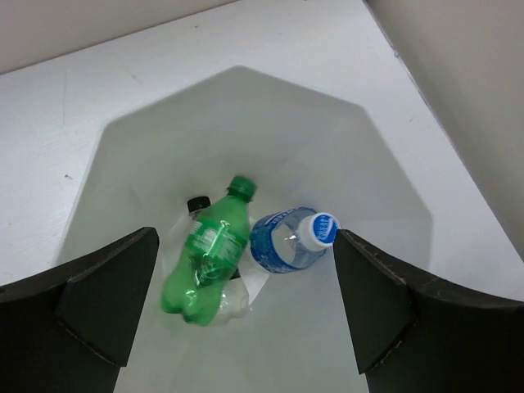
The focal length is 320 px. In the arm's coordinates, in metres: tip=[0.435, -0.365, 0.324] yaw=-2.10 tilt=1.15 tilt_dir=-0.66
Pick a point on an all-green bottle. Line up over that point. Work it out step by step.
All-green bottle: at (205, 262)
Where the gripper would land: (194, 264)
Offset right in the picture ≈ 0.005 m
Offset up in the picture ≈ -0.002 m
Picture right, in the arm's axes = (cos(yaw), sin(yaw)) = (cos(-2.10), sin(-2.10)) = (-0.505, -0.863)
Picture up, in the arm's axes = (-sin(yaw), cos(yaw)) = (0.863, -0.505)
Move = offset right × picture right + offset up × picture up = 0.005 × (-0.505, -0.863) + (-0.002) × (0.863, -0.505) = (-0.004, -0.003) m
Target = tip + move = (0.435, -0.365) + (-0.004, -0.003) = (0.431, -0.368) m
Distance to move = √((-0.004)² + (-0.003)²) = 0.005 m
Already lined up (within 0.02 m)? 0.005 < 0.02, so yes
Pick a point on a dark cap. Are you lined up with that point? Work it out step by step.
Dark cap: at (196, 203)
Where the gripper would land: (194, 264)
Offset right in the picture ≈ -0.001 m
Offset up in the picture ≈ 0.081 m
Picture right, in the arm's axes = (cos(yaw), sin(yaw)) = (cos(-2.10), sin(-2.10)) = (-0.505, -0.863)
Picture up, in the arm's axes = (-sin(yaw), cos(yaw)) = (0.863, -0.505)
Move = offset right × picture right + offset up × picture up = -0.001 × (-0.505, -0.863) + 0.081 × (0.863, -0.505) = (0.070, -0.040) m
Target = tip + move = (0.435, -0.365) + (0.070, -0.040) = (0.505, -0.405) m
Distance to move = √(0.070² + (-0.040)²) = 0.081 m
Lined up (within 0.02 m)? 0.081 ≥ 0.02, so no
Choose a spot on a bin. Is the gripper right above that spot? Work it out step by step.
Bin: at (360, 172)
Where the gripper would land: (194, 264)
Offset right in the picture ≈ 0.260 m
Offset up in the picture ≈ 0.151 m
Picture right, in the arm's axes = (cos(yaw), sin(yaw)) = (cos(-2.10), sin(-2.10)) = (-0.505, -0.863)
Picture up, in the arm's axes = (-sin(yaw), cos(yaw)) = (0.863, -0.505)
Move = offset right × picture right + offset up × picture up = 0.260 × (-0.505, -0.863) + 0.151 × (0.863, -0.505) = (-0.001, -0.301) m
Target = tip + move = (0.435, -0.365) + (-0.001, -0.301) = (0.434, -0.666) m
Distance to move = √((-0.001)² + (-0.301)²) = 0.301 m
Lined up (within 0.02 m)? 0.301 ≥ 0.02, so no
